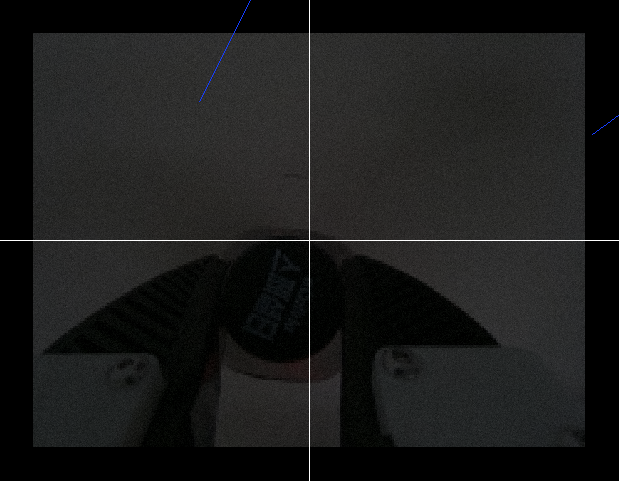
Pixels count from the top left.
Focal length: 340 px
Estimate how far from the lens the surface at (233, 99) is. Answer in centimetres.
about 32.3 cm
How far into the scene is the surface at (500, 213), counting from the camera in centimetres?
about 33.8 cm
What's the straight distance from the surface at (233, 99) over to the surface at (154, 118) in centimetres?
about 7.5 cm
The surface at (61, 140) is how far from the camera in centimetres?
about 29.4 cm
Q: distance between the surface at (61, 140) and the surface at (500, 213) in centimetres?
about 41.8 cm
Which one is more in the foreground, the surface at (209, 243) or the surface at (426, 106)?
the surface at (209, 243)
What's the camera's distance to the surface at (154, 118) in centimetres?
about 30.9 cm
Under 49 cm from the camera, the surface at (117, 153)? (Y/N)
Y
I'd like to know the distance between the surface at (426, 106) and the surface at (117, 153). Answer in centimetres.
about 30.6 cm
